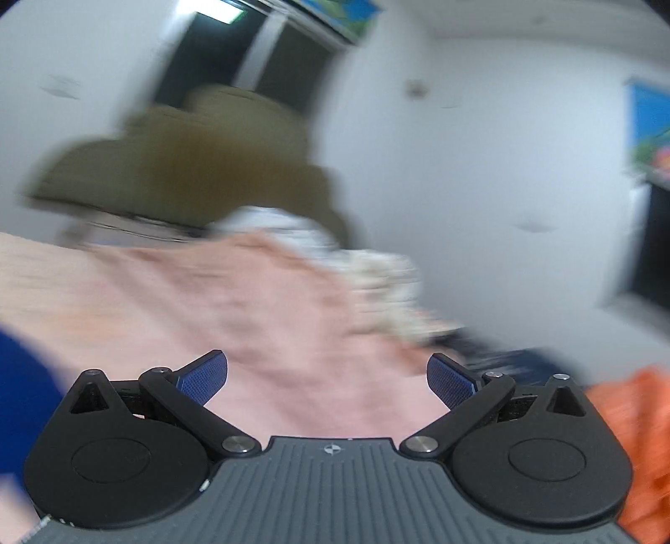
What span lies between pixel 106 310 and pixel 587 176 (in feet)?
6.99

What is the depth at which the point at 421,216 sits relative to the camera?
2047mm

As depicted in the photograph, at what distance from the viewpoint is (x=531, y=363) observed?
567 millimetres

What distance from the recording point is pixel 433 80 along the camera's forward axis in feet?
6.49

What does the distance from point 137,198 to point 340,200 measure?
1278 millimetres

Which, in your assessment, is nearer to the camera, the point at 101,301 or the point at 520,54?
the point at 101,301

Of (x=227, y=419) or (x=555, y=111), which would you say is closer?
(x=227, y=419)

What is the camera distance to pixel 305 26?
1426 millimetres

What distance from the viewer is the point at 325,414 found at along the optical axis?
1.066ft

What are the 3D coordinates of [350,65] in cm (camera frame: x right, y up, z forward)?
(12.3, 140.5, 167.7)

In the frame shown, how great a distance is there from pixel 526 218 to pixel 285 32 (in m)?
1.80

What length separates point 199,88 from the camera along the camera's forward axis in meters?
1.29

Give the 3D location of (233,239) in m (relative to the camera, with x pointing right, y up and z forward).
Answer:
(-0.243, 0.100, 0.733)

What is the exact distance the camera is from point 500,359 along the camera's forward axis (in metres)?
0.56

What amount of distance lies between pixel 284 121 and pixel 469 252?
1.35 m

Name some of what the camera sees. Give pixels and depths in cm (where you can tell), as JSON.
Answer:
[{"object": "pink bedding", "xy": [251, 301], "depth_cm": 55.2}, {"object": "sweater", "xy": [21, 376]}, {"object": "orange cloth", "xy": [640, 439]}]

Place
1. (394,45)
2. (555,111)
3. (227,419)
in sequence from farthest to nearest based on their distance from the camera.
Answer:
1. (394,45)
2. (555,111)
3. (227,419)

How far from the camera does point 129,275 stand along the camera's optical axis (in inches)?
19.39
